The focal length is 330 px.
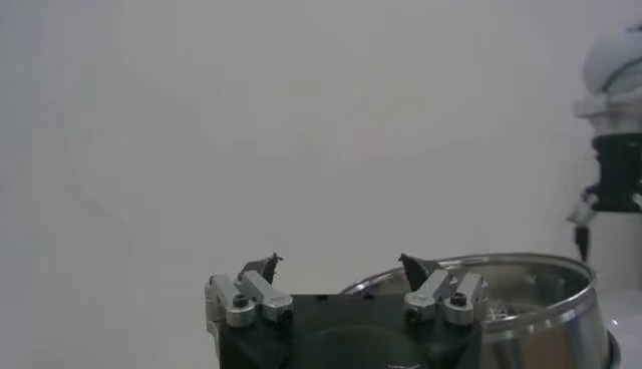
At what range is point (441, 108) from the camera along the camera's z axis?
0.780m

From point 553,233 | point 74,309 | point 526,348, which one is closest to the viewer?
point 526,348

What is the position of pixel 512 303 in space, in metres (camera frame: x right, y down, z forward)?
(0.263, 0.163, 0.455)

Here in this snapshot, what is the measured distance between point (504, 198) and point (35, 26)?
3.438 feet

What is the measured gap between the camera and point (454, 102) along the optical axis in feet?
2.590

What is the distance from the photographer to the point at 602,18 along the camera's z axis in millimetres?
882

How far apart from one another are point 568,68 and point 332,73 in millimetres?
648

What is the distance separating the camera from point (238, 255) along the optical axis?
672 millimetres

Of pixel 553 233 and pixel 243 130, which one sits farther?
pixel 553 233

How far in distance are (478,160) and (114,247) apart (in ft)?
2.679

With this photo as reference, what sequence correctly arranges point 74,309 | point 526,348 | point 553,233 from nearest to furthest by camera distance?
1. point 526,348
2. point 74,309
3. point 553,233

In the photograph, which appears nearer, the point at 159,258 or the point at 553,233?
the point at 159,258

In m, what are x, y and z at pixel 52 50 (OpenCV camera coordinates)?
(-0.506, -0.253, 0.612)

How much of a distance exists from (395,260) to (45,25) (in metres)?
0.831

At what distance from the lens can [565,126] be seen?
862 millimetres

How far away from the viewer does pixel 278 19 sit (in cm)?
70.0

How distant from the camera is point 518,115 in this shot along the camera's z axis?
83.1 cm

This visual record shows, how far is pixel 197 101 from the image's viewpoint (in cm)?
66.4

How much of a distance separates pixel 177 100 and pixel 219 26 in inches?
6.95

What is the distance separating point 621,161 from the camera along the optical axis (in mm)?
454

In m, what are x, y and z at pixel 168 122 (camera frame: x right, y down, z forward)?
(-0.307, -0.125, 0.652)

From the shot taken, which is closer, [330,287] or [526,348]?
[526,348]

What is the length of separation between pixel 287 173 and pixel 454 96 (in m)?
0.445
